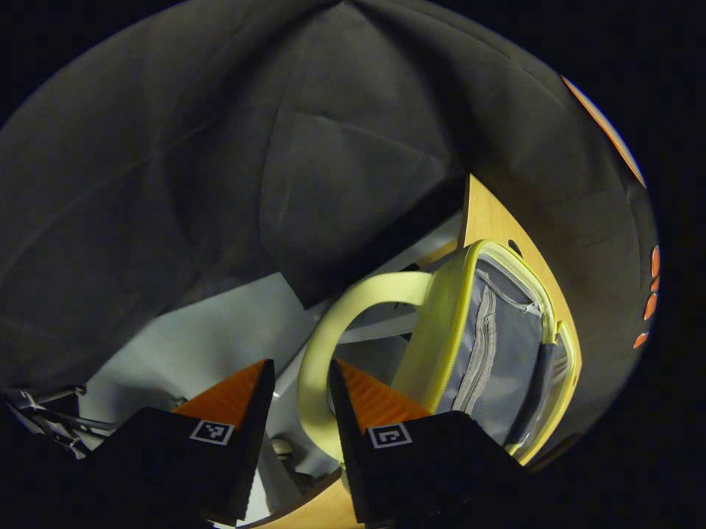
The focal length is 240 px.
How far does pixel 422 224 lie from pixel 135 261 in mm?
718

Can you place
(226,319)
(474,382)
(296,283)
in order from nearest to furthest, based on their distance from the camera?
1. (474,382)
2. (226,319)
3. (296,283)

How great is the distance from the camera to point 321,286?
0.911 metres

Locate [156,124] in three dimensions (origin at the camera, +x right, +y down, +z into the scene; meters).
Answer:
(-0.221, -0.200, 0.157)

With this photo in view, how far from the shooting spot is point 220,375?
60.5cm

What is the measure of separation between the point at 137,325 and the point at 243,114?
25.58 inches

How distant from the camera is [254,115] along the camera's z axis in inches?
11.34

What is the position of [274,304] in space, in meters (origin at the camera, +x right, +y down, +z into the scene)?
(-0.292, 0.173, 0.839)

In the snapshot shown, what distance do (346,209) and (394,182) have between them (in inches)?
5.66

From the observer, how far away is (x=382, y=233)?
2.245 feet

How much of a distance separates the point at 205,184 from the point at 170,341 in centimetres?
59.3

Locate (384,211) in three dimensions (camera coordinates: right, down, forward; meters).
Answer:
(0.087, -0.154, 0.600)

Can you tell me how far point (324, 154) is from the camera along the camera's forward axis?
432 millimetres

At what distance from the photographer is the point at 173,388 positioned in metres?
0.484

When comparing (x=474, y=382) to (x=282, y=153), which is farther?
(x=282, y=153)

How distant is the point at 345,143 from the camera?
0.416 metres

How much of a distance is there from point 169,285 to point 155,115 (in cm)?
46.9

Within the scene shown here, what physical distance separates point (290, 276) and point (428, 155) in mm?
651

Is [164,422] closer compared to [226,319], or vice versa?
[164,422]

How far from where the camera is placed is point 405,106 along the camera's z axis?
0.343m

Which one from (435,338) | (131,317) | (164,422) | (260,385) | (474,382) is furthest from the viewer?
(131,317)

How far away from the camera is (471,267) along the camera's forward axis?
0.154 m

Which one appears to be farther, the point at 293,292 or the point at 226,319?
the point at 293,292
